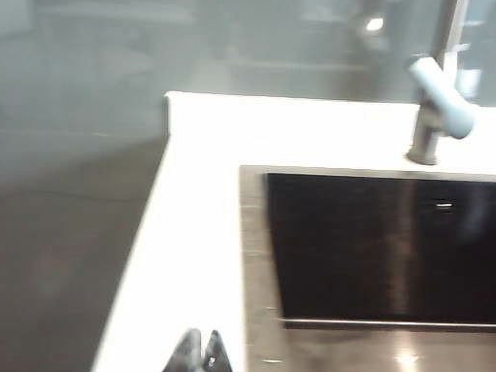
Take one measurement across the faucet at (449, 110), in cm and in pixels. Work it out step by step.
True span ≈ 6.6 cm
Endpoints: (419, 110), (473, 110)
Span in pixels = 473 − 419 = 54 px
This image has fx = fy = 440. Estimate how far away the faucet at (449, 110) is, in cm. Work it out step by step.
Distance from the camera = focal length × true span / span in pixels = 440 × 6.6 / 54 = 53.8 cm
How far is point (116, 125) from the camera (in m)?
0.630
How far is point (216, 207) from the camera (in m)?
0.429
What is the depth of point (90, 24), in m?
0.576
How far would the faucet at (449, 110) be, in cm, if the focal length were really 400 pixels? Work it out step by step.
Distance from the camera = focal length × true span / span in pixels = 400 × 6.6 / 54 = 48.9 cm
